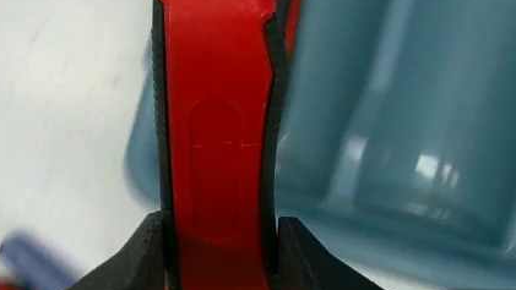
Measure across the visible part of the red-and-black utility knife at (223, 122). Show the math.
True span ≈ 2.9 cm
Edge pixels: (157, 125), (278, 120)
Span in pixels = √((278 − 157)² + (125 − 120)²) = 121 px
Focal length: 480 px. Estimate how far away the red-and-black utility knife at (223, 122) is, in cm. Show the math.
Distance from the camera = focal length × true span / span in pixels = 480 × 2.9 / 121 = 11.5 cm
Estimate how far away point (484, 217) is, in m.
0.34
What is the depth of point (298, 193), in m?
0.34
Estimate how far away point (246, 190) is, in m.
0.12
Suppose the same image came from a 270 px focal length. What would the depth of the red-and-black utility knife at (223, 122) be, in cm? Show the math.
Distance from the camera = focal length × true span / span in pixels = 270 × 2.9 / 121 = 6.5 cm
